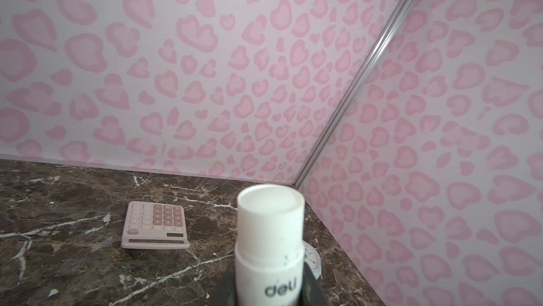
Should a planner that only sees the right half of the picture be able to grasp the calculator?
no
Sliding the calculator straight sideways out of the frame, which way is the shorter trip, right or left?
left
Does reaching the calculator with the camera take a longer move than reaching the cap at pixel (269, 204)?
yes
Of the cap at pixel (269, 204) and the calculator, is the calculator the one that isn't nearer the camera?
yes
